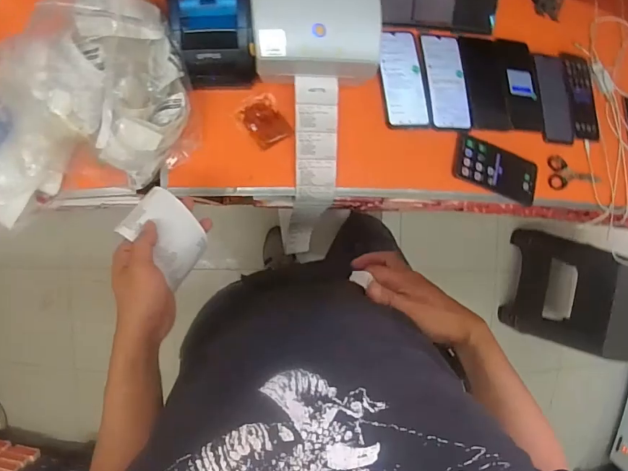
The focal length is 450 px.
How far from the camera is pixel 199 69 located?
2.105 ft

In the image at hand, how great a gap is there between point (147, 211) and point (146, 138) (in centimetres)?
14.9

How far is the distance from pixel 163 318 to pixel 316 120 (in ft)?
1.203

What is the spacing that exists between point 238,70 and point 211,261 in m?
0.919

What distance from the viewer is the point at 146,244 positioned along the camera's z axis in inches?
17.90

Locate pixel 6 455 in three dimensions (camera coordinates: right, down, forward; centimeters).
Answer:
(-107.0, 81.5, 118.1)

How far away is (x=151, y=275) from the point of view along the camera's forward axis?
1.440ft

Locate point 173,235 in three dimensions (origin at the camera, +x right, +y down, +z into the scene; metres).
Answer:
(-0.163, -0.001, 0.498)

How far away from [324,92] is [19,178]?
1.590 ft

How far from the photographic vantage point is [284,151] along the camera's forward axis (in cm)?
70.1

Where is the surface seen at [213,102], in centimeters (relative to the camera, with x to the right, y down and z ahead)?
(-15.2, -21.5, 68.1)

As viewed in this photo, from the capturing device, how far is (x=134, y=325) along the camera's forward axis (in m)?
0.427

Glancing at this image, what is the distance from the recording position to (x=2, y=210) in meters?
0.555

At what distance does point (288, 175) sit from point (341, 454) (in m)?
0.527

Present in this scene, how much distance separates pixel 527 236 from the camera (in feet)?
4.665

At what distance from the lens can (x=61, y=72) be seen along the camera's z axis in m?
0.531

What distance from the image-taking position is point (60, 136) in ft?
1.922
